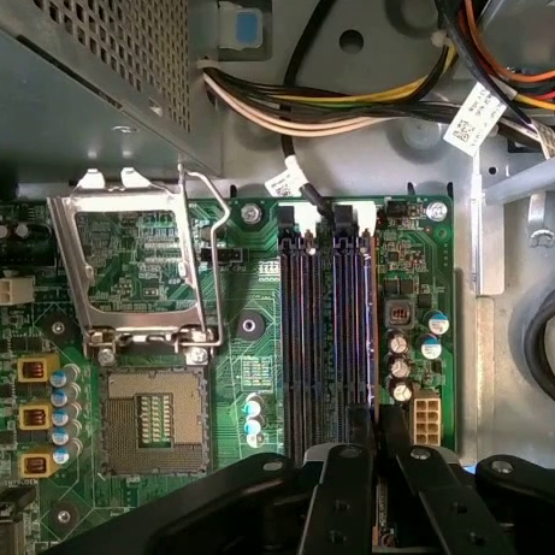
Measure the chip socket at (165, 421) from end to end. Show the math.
True size ≈ 4.0 cm
Opposite edges: (102, 421), (206, 421)
Size in the image = 206 - 102 = 104 px
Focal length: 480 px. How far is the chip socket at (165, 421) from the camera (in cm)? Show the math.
Distance = focal length * true size / size in the image = 480 * 4.0 / 104 = 18.5 cm
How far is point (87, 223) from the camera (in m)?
0.176
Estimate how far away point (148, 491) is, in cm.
18.6
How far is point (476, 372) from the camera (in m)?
0.199
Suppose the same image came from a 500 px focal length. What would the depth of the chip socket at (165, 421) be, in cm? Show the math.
Distance = focal length * true size / size in the image = 500 * 4.0 / 104 = 19.2 cm
